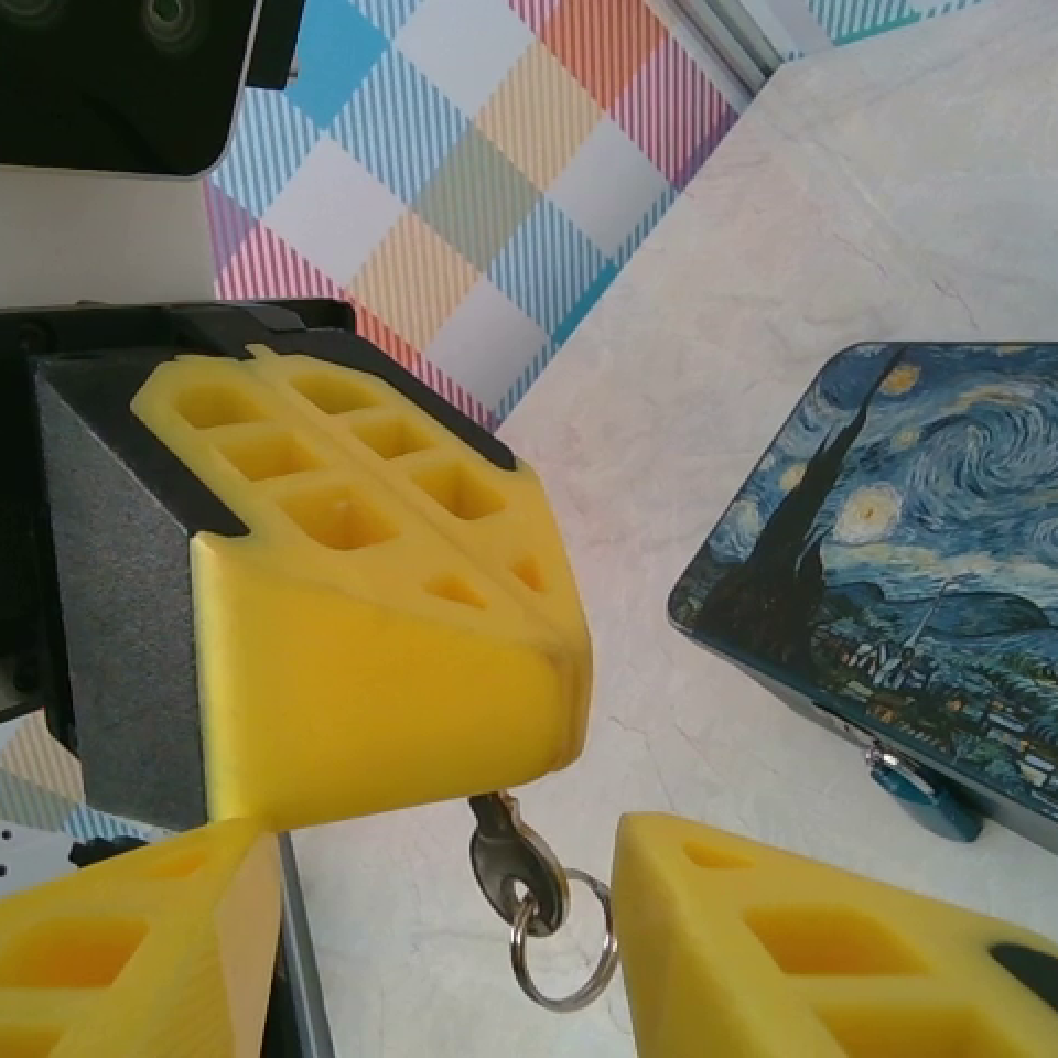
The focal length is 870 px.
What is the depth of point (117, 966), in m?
0.073
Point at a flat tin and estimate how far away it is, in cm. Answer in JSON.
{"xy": [968, 552], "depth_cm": 24.0}
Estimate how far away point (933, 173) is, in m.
0.471
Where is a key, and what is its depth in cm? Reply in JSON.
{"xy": [497, 856], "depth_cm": 9.9}
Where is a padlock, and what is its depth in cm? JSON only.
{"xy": [924, 792], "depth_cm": 26.1}
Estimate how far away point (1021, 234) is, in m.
0.395
